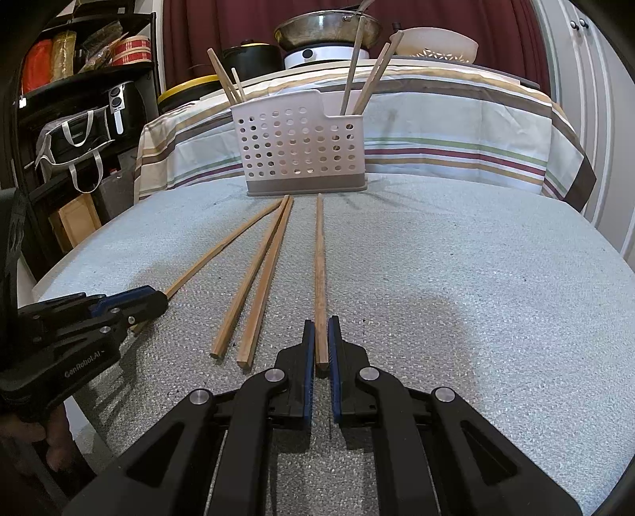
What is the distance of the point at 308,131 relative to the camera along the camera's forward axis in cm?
28.6

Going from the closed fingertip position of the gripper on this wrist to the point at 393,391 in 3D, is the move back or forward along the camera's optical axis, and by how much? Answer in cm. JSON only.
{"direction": "back", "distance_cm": 6.1}

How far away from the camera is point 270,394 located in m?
0.070

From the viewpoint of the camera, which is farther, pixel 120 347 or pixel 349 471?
pixel 120 347

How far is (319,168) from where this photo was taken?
12.44 inches

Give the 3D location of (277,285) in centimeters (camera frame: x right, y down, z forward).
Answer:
(-3.0, 1.3, 17.2)

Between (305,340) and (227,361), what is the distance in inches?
2.09

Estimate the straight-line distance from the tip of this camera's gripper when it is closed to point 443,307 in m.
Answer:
0.076

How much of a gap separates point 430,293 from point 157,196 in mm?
657

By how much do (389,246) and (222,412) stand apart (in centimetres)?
17.4

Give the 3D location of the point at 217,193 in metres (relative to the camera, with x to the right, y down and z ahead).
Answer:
(-0.183, -0.132, 0.396)

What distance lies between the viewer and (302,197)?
0.320m

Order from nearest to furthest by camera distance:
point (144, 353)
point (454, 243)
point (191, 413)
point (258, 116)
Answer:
point (191, 413) < point (144, 353) < point (454, 243) < point (258, 116)

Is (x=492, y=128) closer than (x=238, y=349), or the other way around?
(x=238, y=349)

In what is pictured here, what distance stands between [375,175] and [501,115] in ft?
1.022

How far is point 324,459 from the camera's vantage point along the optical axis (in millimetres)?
77

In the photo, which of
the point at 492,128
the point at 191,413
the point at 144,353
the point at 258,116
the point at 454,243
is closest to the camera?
the point at 191,413

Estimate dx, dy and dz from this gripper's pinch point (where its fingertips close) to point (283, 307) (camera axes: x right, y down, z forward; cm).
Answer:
(-2.5, -1.1, 2.4)

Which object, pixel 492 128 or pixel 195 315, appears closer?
pixel 195 315

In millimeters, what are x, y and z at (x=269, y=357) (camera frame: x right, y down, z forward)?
(-27, 48, 123)

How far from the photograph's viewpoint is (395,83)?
14.04 inches

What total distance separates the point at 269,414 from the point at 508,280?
182mm

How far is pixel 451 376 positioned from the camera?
3.88 inches

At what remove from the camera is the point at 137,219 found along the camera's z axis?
382mm

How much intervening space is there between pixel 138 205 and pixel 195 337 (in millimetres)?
565

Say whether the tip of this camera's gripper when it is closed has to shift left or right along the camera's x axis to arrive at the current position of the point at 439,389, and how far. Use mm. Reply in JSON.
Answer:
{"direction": "right", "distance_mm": 38}

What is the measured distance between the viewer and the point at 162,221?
1.095 ft
